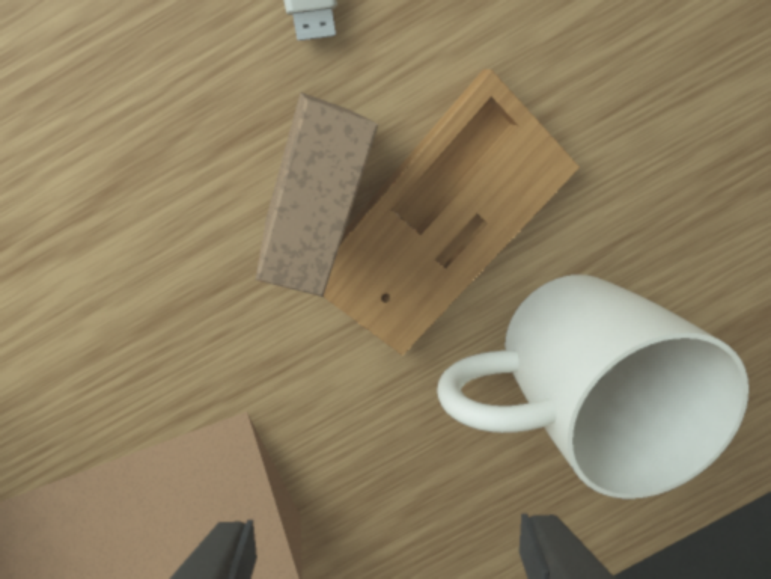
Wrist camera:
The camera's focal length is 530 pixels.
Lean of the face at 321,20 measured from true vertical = 90°
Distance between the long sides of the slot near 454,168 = 0.017 m
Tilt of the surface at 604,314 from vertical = 2°
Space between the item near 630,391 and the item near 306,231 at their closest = 0.077 m
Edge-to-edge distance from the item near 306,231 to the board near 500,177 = 0.010 m
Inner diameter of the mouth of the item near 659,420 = 0.070 m
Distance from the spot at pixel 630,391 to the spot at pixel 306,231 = 0.193 m
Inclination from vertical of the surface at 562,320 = 3°
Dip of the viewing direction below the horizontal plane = 67°
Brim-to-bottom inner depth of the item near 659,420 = 0.068 m
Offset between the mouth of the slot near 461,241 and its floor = 0.004 m
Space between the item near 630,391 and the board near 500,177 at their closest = 0.019 m
